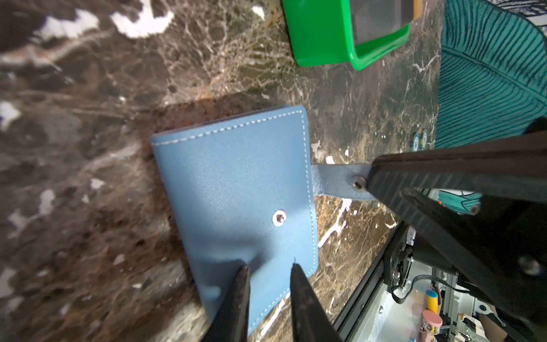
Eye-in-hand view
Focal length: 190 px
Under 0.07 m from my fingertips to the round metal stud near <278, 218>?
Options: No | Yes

Yes

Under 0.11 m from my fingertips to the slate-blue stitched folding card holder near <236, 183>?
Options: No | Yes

Yes

